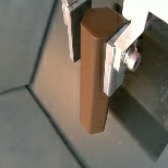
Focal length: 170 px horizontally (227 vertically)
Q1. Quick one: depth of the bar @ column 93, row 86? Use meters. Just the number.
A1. 0.147

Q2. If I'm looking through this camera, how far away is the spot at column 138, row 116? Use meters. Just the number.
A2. 0.249

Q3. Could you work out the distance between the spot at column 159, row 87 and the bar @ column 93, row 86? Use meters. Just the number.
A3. 0.139

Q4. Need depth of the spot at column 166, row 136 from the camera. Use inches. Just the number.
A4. 9.2

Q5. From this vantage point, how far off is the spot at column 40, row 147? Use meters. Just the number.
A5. 0.355

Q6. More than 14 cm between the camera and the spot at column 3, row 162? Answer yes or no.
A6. Yes.

